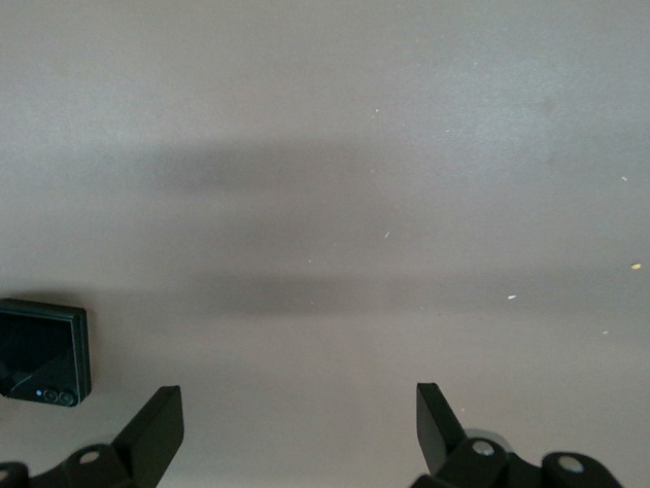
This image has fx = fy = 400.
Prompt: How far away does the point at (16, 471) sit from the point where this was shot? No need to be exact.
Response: 10 cm

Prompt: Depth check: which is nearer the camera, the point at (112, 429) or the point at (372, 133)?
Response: The point at (372, 133)

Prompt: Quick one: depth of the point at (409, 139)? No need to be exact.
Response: 26 cm

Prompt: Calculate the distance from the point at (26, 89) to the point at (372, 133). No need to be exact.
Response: 24 cm

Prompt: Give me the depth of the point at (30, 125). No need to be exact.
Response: 28 cm

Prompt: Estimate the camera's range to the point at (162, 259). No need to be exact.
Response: 30 cm

